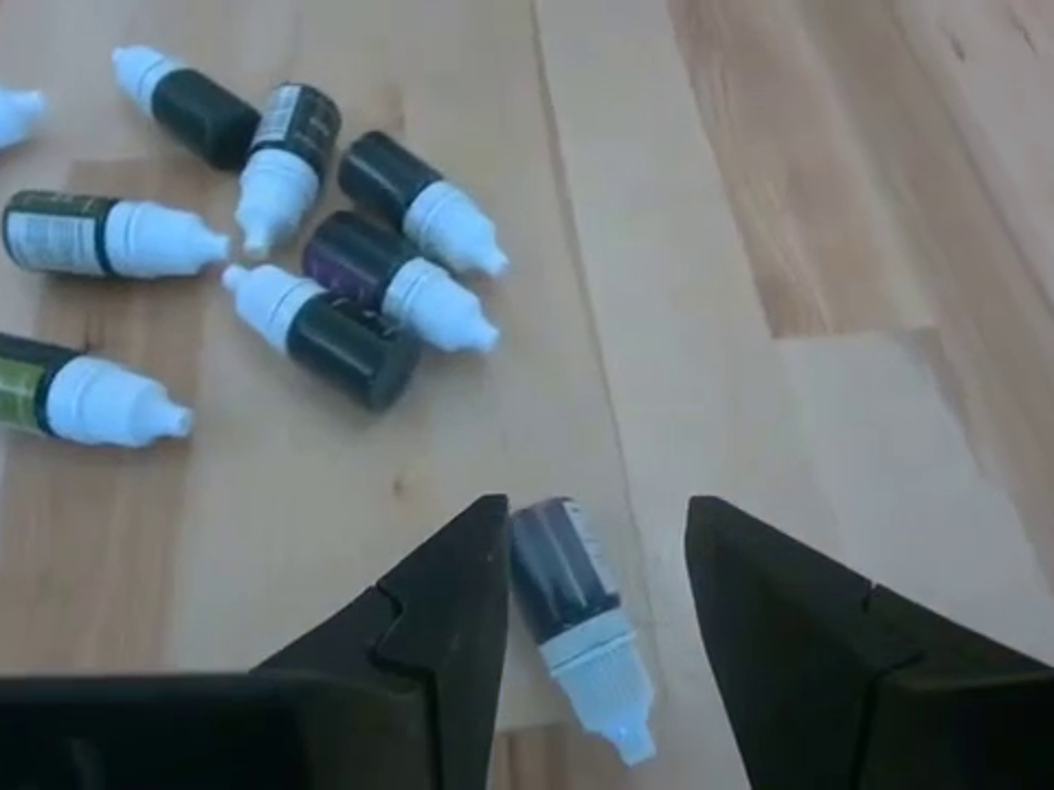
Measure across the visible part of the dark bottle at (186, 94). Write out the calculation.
Actual span ≈ 1.7 cm
Edges: (164, 129), (201, 74)
Span in the image = √((201 - 164)² + (129 - 74)²) = 66 px
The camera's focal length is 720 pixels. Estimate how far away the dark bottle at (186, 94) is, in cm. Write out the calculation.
Depth = focal length · actual span / span in the image = 720 · 1.7 / 66 = 18.5 cm
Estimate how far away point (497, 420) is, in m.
0.163
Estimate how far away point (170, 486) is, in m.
0.152
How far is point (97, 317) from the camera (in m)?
0.169
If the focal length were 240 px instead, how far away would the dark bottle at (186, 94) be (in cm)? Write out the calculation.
Depth = focal length · actual span / span in the image = 240 · 1.7 / 66 = 6.2 cm
